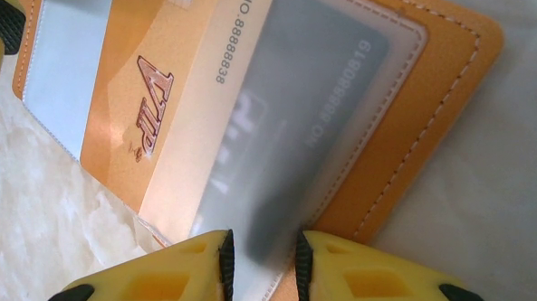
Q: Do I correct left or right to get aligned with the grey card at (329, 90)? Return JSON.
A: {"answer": "right"}
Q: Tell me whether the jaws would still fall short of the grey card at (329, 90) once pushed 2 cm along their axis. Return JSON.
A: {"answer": false}
